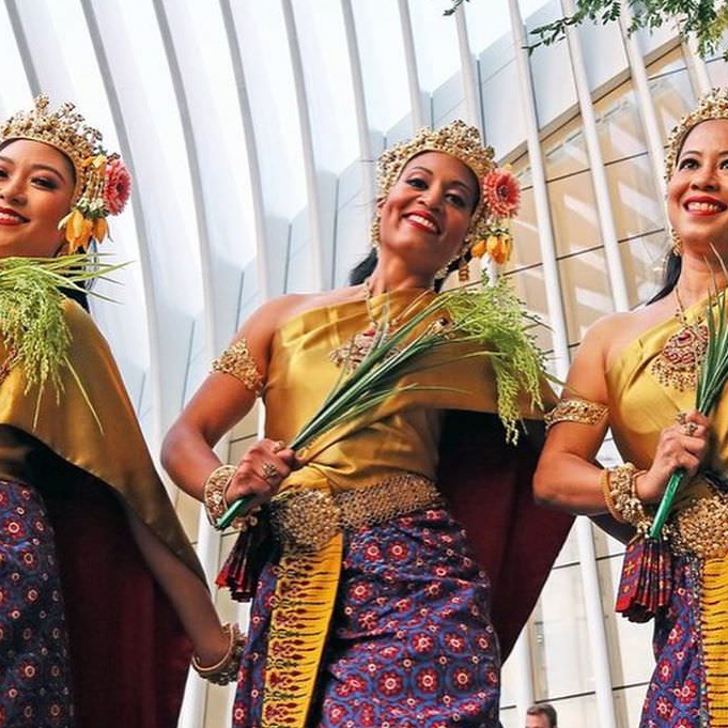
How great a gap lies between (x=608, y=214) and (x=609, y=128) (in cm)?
84

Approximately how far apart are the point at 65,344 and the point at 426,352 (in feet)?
2.48

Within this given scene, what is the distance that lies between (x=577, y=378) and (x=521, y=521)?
36cm

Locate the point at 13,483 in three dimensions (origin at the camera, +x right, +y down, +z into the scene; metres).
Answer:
(-0.69, 0.24, 3.50)

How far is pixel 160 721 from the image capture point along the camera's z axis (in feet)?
12.5

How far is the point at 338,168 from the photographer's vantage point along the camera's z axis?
12908mm

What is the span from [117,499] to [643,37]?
9.97m

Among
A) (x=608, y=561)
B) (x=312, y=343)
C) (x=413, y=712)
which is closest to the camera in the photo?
(x=413, y=712)

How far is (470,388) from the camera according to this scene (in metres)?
3.85

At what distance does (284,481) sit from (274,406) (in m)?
0.35

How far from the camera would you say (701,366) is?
3642 millimetres

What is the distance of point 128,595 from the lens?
148 inches

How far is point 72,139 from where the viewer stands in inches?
157

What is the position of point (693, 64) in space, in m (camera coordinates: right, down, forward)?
(2.39, -2.17, 12.77)

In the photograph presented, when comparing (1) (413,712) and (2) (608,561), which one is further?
(2) (608,561)

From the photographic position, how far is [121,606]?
3.76 metres

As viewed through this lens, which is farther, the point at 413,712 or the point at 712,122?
the point at 712,122

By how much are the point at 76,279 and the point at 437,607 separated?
102 cm

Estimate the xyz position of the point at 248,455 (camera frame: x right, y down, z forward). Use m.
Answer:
(-0.22, 0.18, 3.43)

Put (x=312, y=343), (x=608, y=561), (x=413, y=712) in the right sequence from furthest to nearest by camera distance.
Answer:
(x=608, y=561) > (x=312, y=343) > (x=413, y=712)

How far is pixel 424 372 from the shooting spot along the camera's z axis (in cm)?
380

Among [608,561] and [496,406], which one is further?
[608,561]

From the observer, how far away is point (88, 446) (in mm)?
3601
